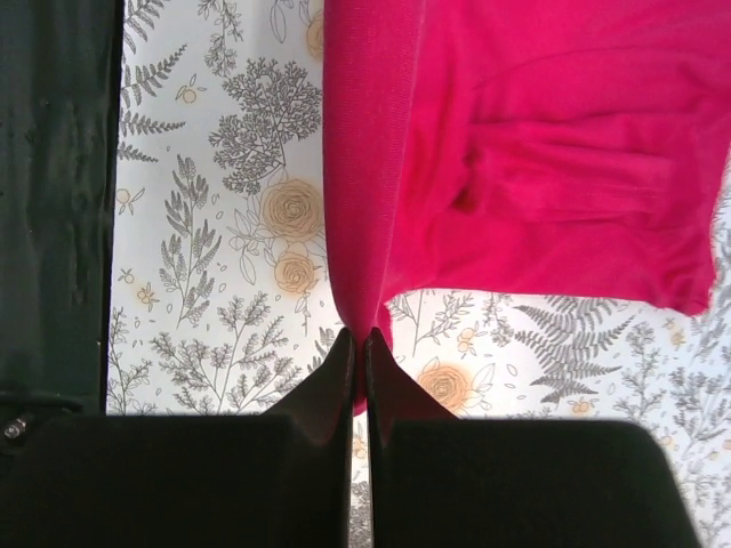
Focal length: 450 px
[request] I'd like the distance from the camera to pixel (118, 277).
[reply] Maybe 285mm.
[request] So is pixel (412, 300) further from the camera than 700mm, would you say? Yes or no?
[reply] No.
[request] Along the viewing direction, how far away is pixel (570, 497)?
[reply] About 30mm from the camera.
